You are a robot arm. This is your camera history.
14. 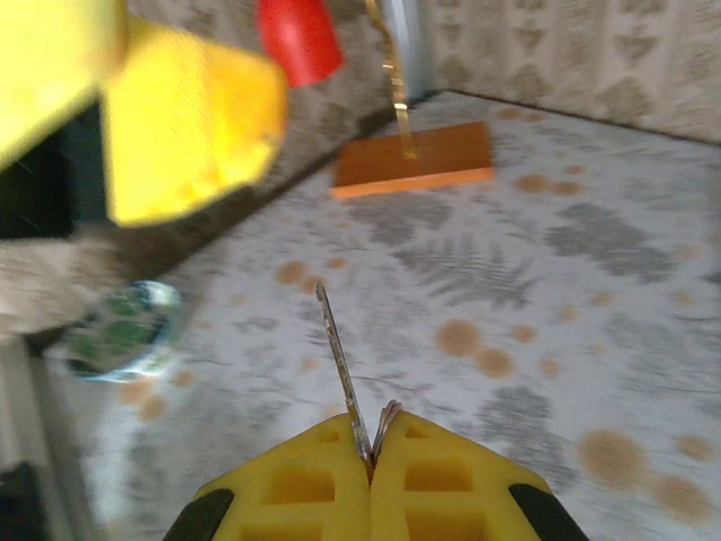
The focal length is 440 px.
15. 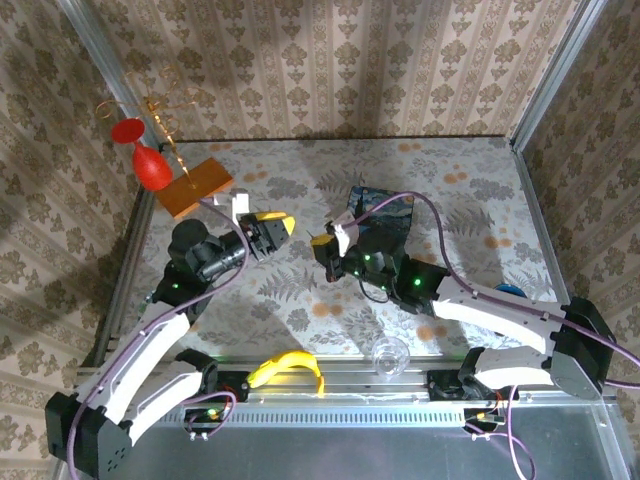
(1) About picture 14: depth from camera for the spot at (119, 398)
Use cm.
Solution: 44.6 centimetres.
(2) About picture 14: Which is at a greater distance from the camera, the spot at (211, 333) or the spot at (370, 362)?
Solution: The spot at (211, 333).
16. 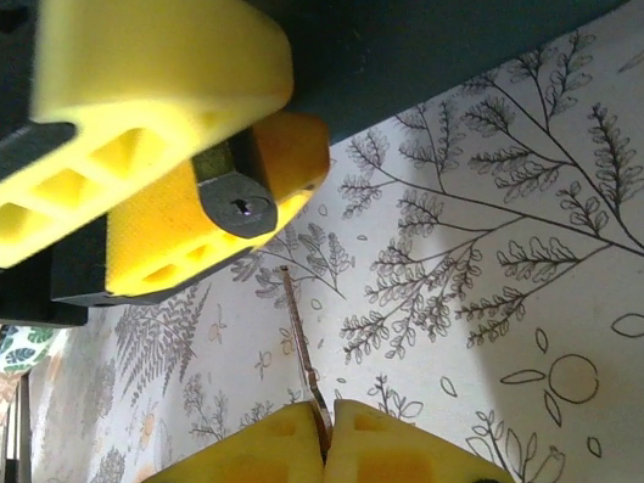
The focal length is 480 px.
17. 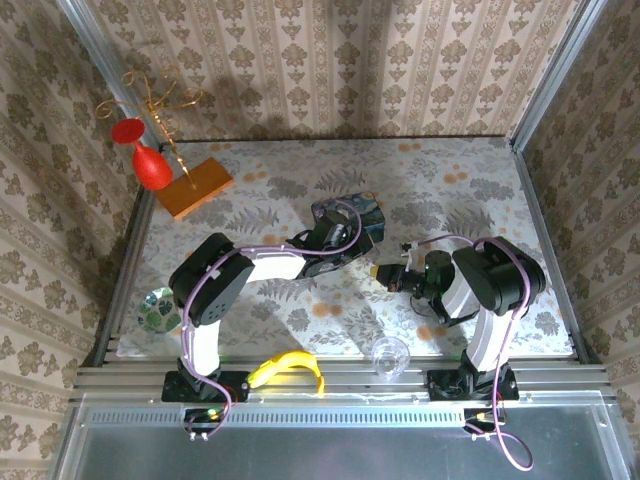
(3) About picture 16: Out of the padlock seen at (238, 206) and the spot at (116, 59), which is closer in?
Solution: The spot at (116, 59).
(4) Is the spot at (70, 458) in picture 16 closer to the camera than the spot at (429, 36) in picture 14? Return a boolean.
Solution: True
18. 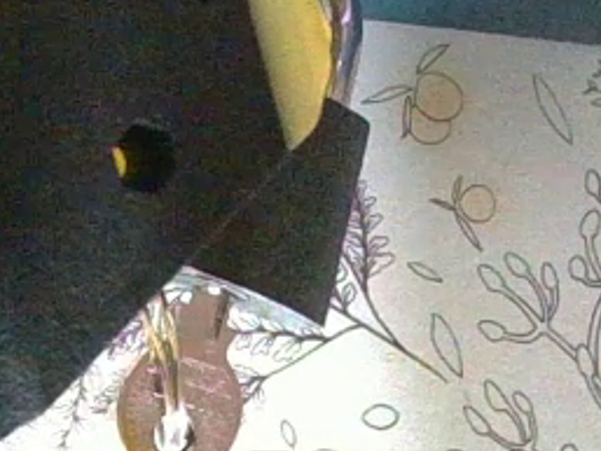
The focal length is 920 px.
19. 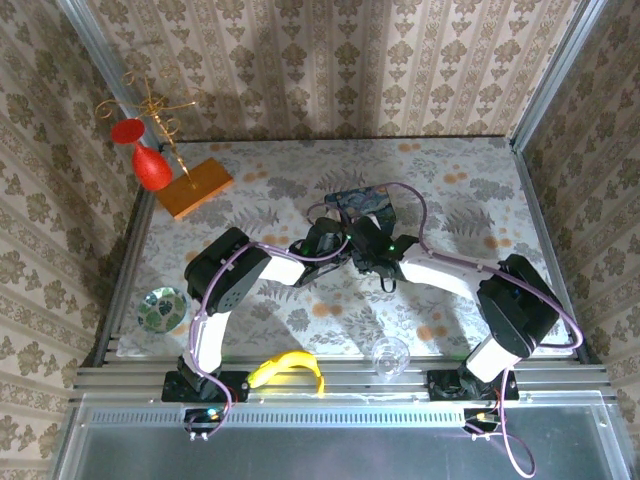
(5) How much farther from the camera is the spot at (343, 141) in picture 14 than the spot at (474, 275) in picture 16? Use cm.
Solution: 66.3 centimetres.
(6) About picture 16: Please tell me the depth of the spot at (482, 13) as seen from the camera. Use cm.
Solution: 8.8 centimetres.
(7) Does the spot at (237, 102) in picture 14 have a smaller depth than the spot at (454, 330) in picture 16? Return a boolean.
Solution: True
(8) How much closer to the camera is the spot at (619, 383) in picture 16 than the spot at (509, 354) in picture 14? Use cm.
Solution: 29.4 centimetres.
